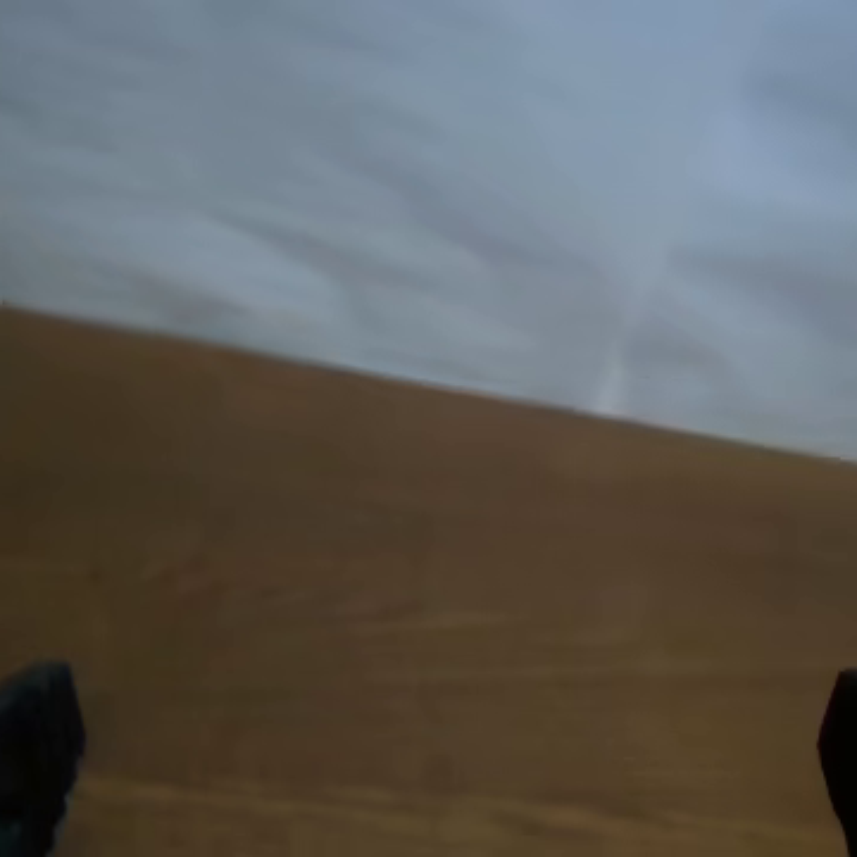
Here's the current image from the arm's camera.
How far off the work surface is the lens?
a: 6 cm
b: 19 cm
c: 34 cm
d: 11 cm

c

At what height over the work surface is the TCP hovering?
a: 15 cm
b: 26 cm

b

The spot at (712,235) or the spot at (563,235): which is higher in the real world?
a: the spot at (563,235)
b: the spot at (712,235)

b

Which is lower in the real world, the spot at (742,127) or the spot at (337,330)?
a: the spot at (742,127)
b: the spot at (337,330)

b

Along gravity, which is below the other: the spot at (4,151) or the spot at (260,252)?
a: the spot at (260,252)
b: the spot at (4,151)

a

